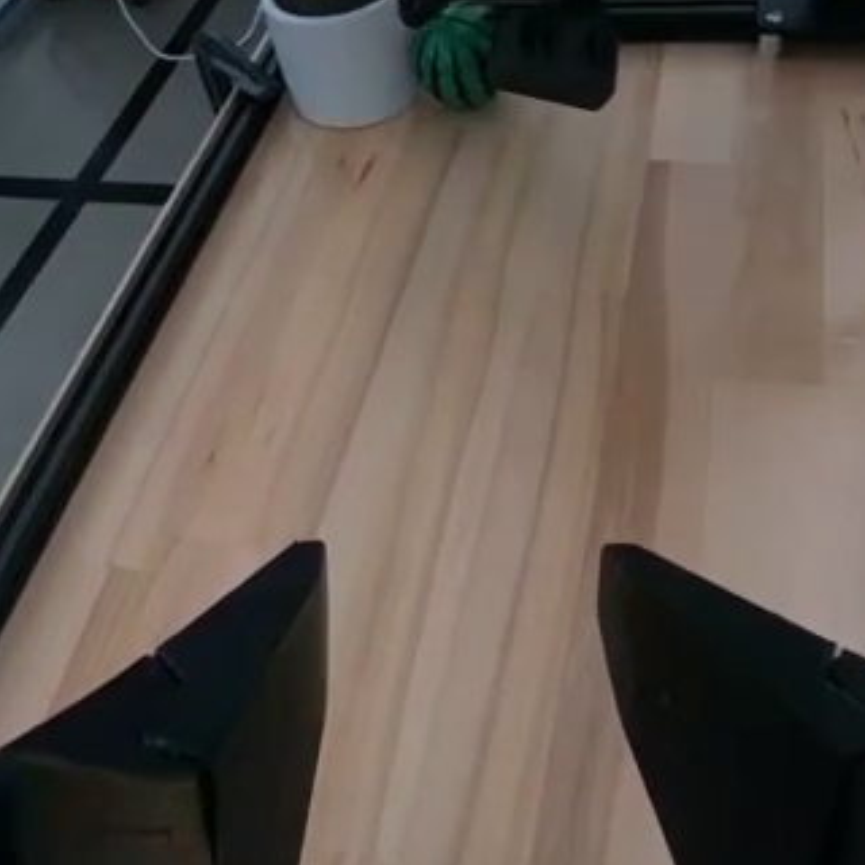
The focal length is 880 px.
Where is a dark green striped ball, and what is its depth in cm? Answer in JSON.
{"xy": [452, 41], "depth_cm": 51.6}
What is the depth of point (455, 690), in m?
0.343
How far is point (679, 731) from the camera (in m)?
0.084
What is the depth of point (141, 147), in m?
2.076
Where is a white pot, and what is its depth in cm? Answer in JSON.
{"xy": [344, 50], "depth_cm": 51.7}
